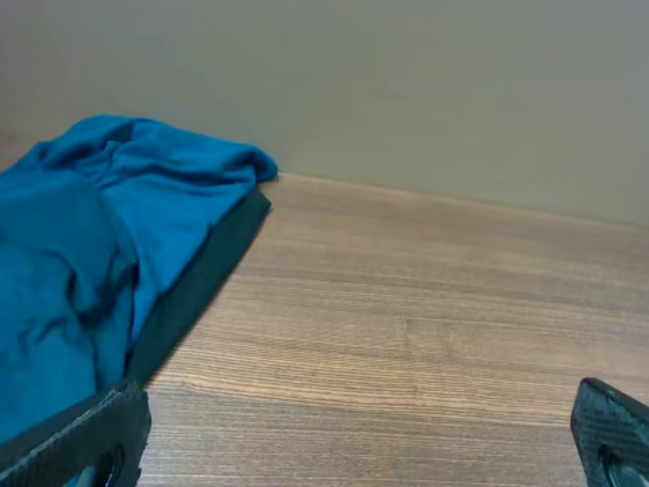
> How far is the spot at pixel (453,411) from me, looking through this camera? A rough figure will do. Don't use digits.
three hundred eight millimetres
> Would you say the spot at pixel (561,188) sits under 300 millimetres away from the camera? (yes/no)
no
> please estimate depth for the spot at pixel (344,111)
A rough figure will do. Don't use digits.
five hundred seventy-one millimetres
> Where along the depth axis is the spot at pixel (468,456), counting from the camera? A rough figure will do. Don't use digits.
two hundred eighty millimetres
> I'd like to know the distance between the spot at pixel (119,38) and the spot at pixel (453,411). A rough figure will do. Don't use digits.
five hundred forty-two millimetres
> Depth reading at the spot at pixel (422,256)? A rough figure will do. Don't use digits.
four hundred eighty-four millimetres
